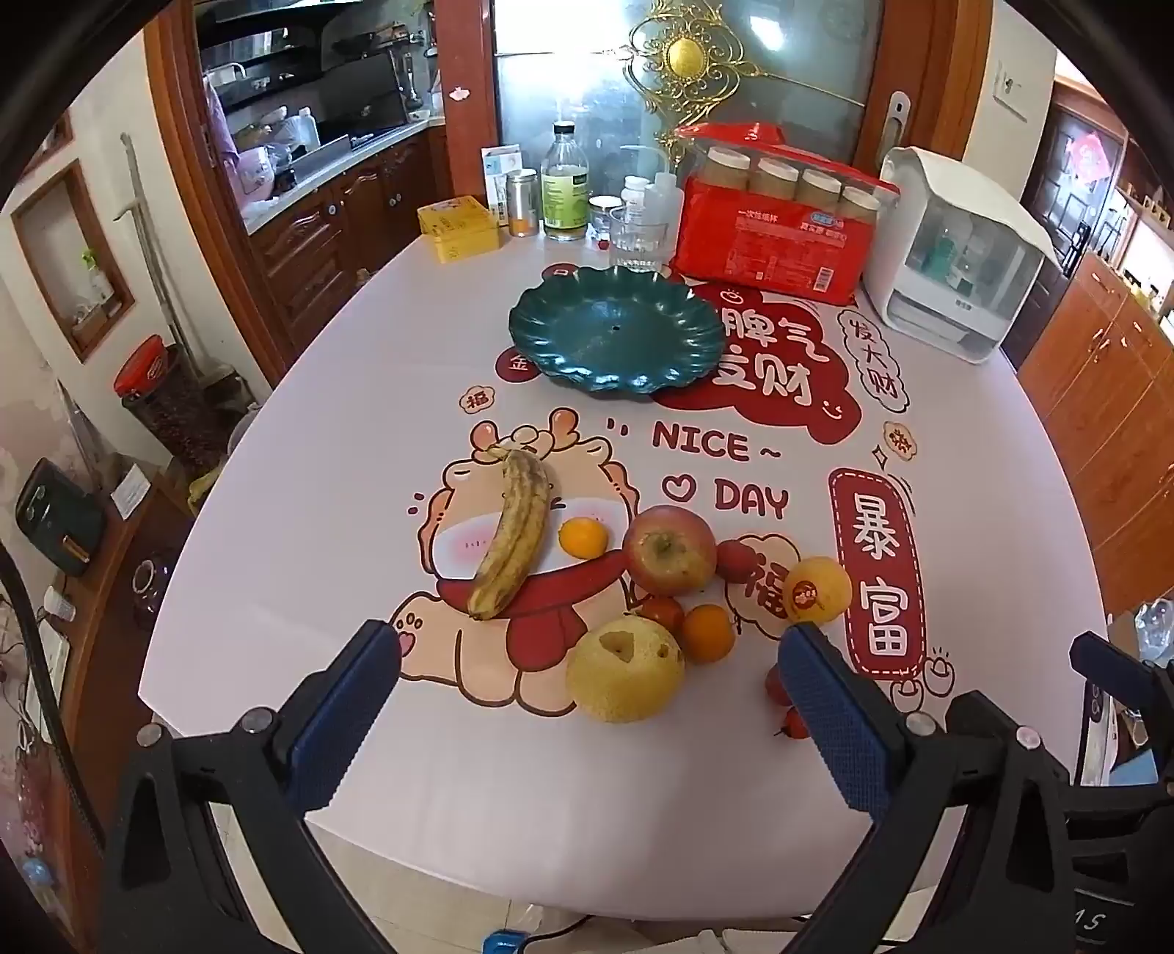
1. If a robot told to pick up whichever of the spotted banana seen at (514, 533) or the sticker seen at (806, 594) is on the right grabbed the wrong one, which did it grab? Answer in JSON.
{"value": "the spotted banana"}
2. To centre the sticker seen at (806, 594) in the photo, should the sticker seen at (806, 594) be slid left or right, as seen from the camera? Answer in JSON.
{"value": "left"}
